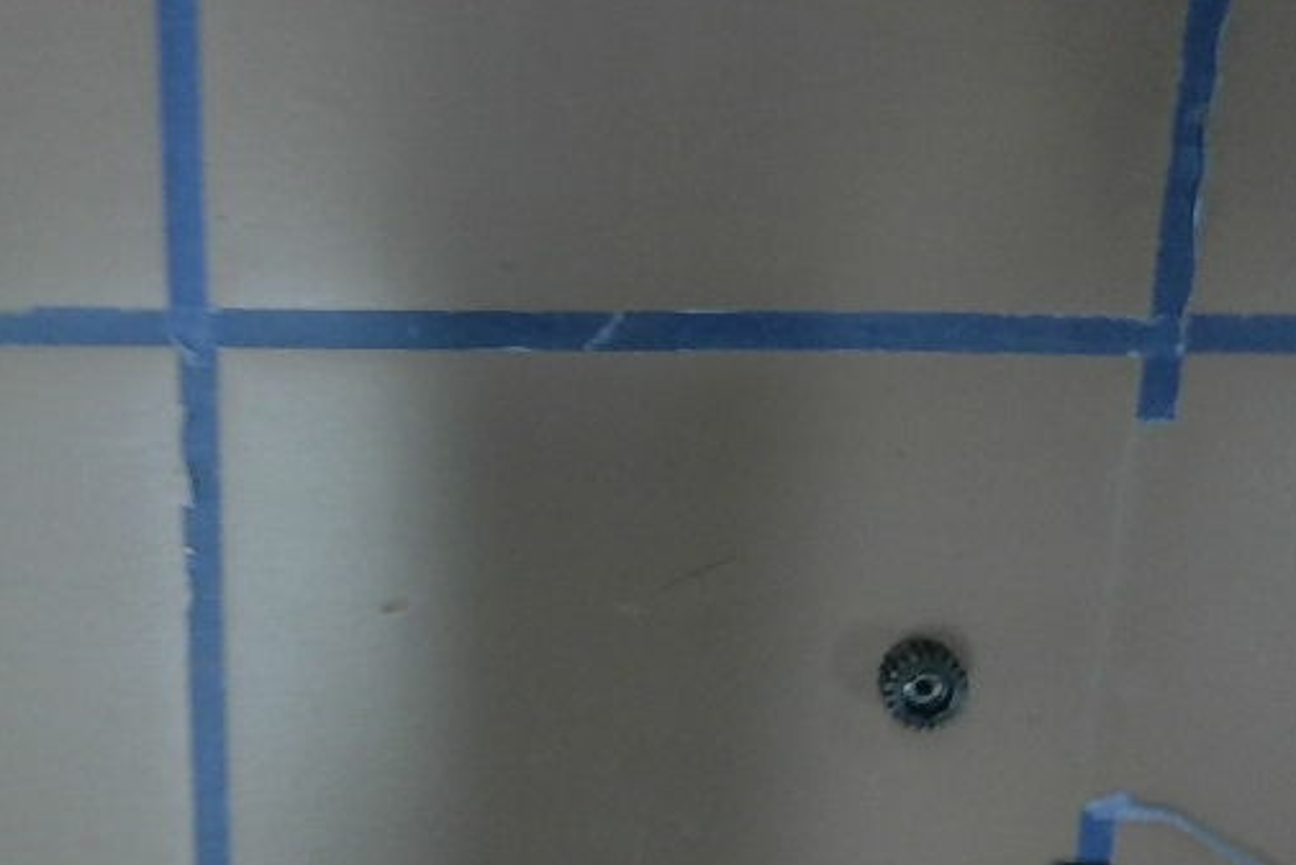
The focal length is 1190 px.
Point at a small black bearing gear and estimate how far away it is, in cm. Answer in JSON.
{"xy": [922, 681], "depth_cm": 28.0}
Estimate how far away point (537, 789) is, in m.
0.289
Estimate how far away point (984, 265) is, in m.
0.261
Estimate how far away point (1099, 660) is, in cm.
27.9
